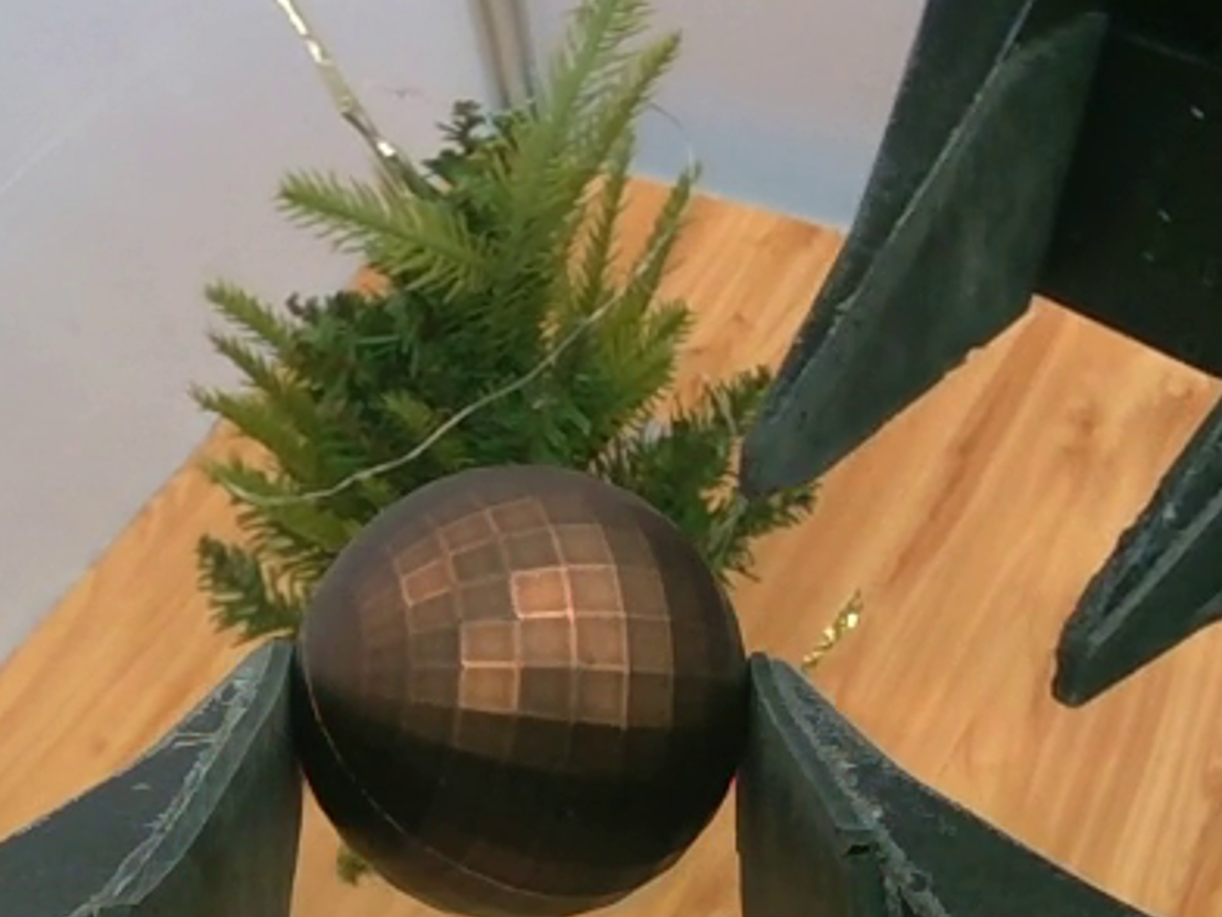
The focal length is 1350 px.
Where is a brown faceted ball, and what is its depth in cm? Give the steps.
Position in the image: (525, 659)
Edge pixels: (310, 692), (746, 692)
Size in the image = 746 - 310 = 436 px
Real size ≈ 4.2 cm
Distance = focal length * real size / size in the image = 1350 * 4.2 / 436 = 13.0 cm
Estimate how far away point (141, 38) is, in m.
0.747
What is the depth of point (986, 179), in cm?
19.8
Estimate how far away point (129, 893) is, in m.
0.082
